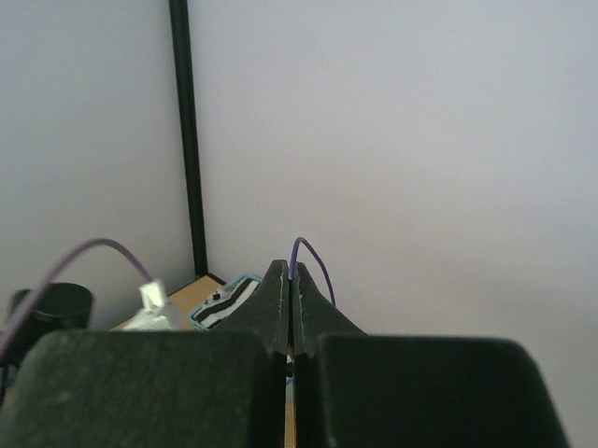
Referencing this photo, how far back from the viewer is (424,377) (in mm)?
31

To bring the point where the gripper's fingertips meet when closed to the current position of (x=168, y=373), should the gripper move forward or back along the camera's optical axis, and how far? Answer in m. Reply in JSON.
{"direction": "back", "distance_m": 0.118}

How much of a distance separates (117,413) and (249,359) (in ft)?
0.043

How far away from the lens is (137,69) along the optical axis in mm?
742

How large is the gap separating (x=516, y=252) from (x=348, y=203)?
289mm

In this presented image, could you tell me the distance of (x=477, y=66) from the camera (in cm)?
47.8

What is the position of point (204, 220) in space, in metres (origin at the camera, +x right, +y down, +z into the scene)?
(-0.274, -0.012, 1.020)

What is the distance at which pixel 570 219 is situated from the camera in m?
0.479

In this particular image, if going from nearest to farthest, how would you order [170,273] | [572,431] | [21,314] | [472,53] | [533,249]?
[21,314] < [472,53] < [533,249] < [572,431] < [170,273]

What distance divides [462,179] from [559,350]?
0.303m

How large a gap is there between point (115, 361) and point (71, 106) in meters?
0.796

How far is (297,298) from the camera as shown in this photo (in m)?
0.101

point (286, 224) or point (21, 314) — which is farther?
point (286, 224)

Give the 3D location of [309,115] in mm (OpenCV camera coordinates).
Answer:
(14, -202, 672)

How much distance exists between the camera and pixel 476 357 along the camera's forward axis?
33 mm

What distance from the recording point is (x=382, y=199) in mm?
644

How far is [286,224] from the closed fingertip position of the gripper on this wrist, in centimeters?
67.4

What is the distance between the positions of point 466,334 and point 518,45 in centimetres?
46.2

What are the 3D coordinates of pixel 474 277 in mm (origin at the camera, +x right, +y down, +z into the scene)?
(281, 86, 595)

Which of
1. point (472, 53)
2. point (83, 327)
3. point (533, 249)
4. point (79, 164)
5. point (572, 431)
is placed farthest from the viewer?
point (79, 164)

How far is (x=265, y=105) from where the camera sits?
0.726m

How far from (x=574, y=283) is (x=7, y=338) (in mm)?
674

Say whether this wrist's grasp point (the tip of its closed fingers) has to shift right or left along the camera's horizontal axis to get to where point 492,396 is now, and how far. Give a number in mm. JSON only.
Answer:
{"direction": "right", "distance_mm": 22}

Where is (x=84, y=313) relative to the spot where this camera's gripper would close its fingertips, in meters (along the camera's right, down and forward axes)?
(-0.212, 0.070, 0.213)

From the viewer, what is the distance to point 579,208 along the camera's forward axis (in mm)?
468

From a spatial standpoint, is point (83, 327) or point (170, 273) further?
point (170, 273)

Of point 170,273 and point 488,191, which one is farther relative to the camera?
point 170,273
